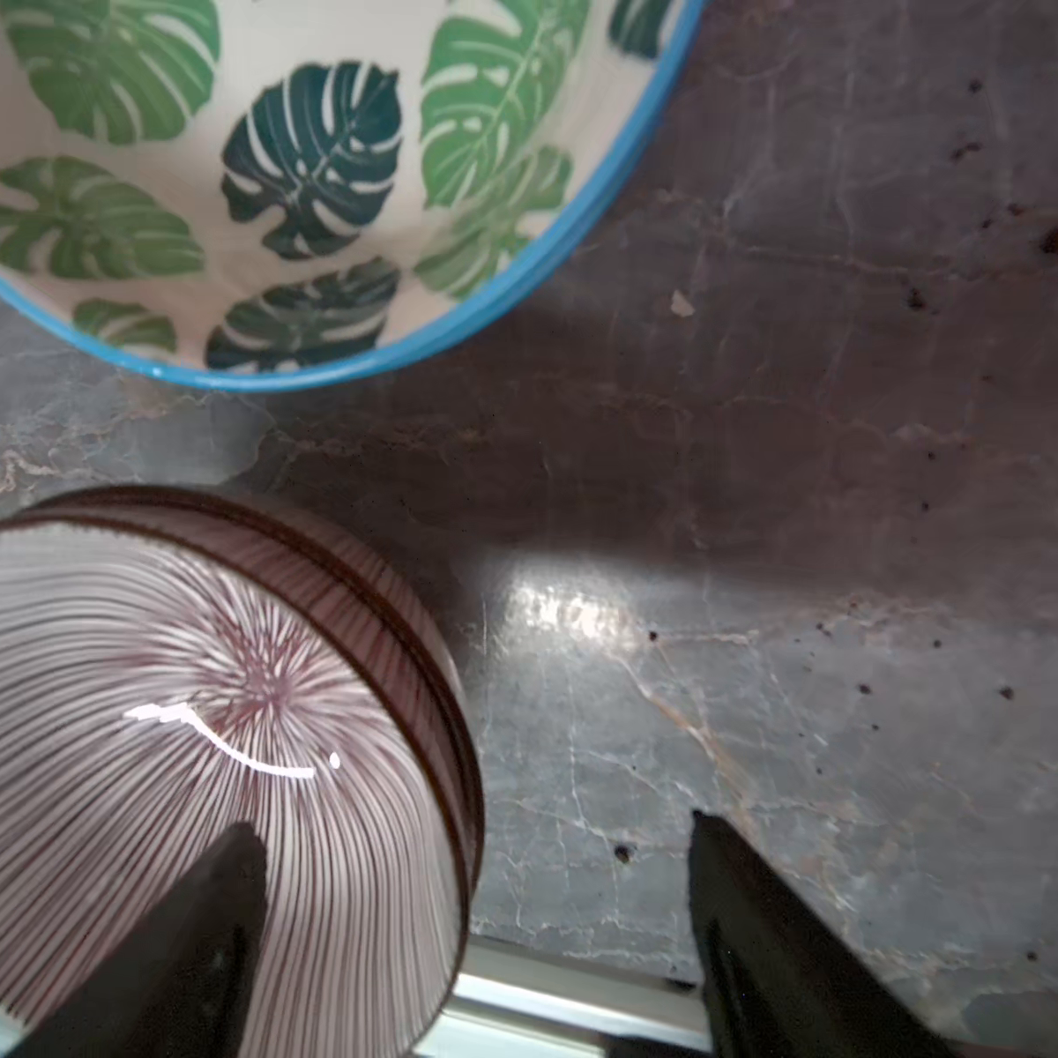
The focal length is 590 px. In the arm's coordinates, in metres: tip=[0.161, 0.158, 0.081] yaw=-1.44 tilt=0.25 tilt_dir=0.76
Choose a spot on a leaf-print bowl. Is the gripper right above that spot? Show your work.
Leaf-print bowl: pixel (262, 192)
Going straight down, the gripper lands at: (469, 857)
Offset right in the picture ≈ -0.048 m
Offset up in the picture ≈ 0.101 m
Picture right, in the arm's axes = (cos(yaw), sin(yaw)) = (cos(-1.44), sin(-1.44)) = (0.130, -0.991)
Picture up, in the arm's axes = (-sin(yaw), cos(yaw)) = (0.991, 0.130)
Move = offset right · picture right + offset up · picture up = -0.048 · (0.130, -0.991) + 0.101 · (0.991, 0.130) = (0.094, 0.061) m
New position = tip + move = (0.161, 0.158) + (0.094, 0.061) = (0.255, 0.219) m
Distance to move = √(0.094² + 0.061²) = 0.112 m
Lined up (within 0.02 m)? 0.112 ≥ 0.02, so no
